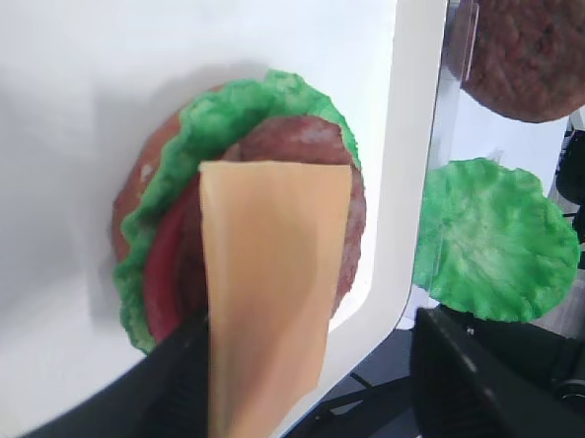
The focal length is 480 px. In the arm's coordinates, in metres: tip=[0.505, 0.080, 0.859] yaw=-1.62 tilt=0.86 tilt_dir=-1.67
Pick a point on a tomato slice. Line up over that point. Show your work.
Tomato slice: at (163, 306)
Spot straight below the gripper: (139, 235)
Error right in the image ≈ -0.016 m (measured parallel to the ground, though from here the point appears right of the landing spot)
Error up in the image ≈ -0.006 m
Image right, in the arm's axes = (cos(yaw), sin(yaw)) = (cos(-1.62), sin(-1.62)) = (-0.049, -0.999)
Image up, in the arm's axes = (-sin(yaw), cos(yaw)) = (0.999, -0.049)
Move = error right × image right + error up × image up = -0.016 × (-0.049, -0.999) + (-0.006) × (0.999, -0.049) = (-0.005, 0.016) m
Goal = tip + move = (0.505, 0.080) + (-0.005, 0.016) = (0.500, 0.096) m
Distance to move = √((-0.005)² + 0.016²) = 0.017 m
Lined up before the move (within 0.02 m)? 0.017 < 0.02, so yes
